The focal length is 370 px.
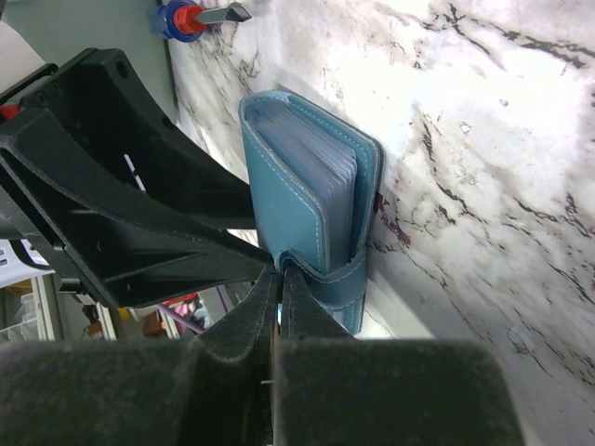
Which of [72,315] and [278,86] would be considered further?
[72,315]

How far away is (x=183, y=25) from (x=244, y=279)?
0.475 ft

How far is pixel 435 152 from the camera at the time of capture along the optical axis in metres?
0.099

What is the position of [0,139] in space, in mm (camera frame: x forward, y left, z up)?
(118, 98, 28)

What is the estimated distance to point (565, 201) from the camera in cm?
7.3

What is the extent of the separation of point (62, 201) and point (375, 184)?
12.1 centimetres

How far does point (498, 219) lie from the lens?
0.291ft

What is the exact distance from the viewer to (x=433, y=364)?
0.031 m

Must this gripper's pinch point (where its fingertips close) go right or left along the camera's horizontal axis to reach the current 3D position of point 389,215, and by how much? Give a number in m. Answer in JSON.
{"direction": "right", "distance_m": 0.037}

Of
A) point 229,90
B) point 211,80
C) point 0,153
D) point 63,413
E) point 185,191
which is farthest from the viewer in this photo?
point 211,80

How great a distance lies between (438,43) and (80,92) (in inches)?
6.08

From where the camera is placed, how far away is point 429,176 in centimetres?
10.4

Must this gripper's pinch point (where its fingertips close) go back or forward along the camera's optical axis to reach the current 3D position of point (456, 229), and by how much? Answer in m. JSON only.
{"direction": "back", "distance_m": 0.047}

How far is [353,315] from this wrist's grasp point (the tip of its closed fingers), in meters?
0.038

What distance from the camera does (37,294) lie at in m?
2.185

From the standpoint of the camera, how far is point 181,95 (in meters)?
0.349

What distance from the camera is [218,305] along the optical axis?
57.5 cm

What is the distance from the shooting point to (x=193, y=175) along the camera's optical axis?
0.636 ft

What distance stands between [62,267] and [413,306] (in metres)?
0.155

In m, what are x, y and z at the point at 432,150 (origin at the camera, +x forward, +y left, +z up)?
(0.100, -0.036, 0.020)

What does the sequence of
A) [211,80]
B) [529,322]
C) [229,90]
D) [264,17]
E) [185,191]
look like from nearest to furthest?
[529,322]
[264,17]
[185,191]
[229,90]
[211,80]

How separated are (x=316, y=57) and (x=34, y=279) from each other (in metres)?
2.706

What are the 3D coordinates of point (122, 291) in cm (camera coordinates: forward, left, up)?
(18.0, 8.8, -3.3)

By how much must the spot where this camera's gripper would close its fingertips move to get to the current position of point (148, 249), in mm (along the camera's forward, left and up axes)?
(23, 66, 8)

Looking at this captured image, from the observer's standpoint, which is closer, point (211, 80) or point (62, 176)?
point (62, 176)

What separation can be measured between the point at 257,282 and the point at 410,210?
55 mm

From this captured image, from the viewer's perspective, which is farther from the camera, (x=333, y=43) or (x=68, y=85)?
(x=68, y=85)
